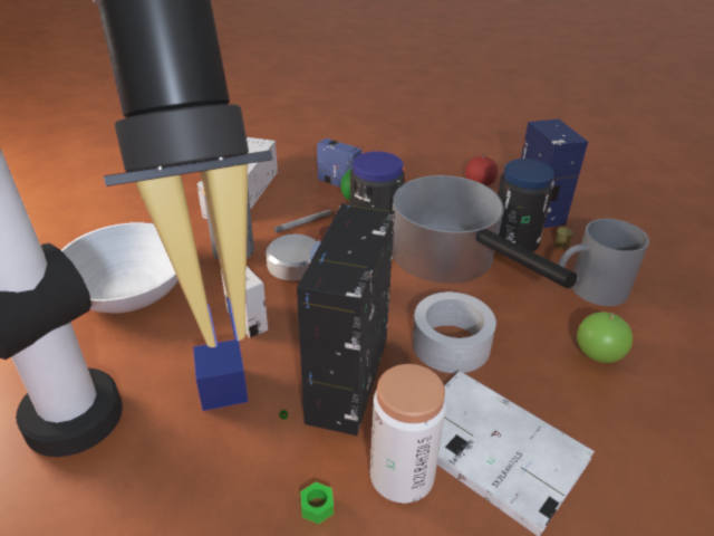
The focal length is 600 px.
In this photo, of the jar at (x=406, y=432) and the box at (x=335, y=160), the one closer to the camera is the jar.
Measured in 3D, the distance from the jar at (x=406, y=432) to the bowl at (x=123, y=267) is 571 mm.
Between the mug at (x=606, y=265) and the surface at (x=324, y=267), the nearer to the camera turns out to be the surface at (x=324, y=267).
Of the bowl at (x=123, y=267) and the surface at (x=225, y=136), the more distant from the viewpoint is the bowl at (x=123, y=267).
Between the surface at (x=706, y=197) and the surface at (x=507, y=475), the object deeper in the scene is the surface at (x=706, y=197).
